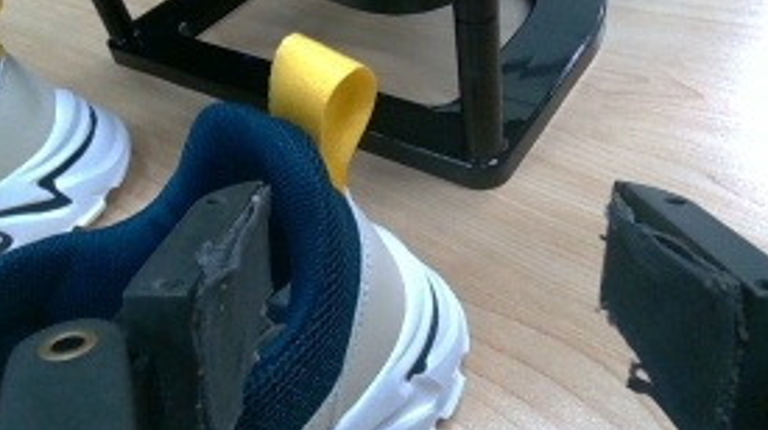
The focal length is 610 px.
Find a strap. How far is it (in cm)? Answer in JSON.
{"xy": [322, 85], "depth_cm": 13.6}
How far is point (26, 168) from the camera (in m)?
0.25
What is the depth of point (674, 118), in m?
0.27
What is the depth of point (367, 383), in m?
0.16
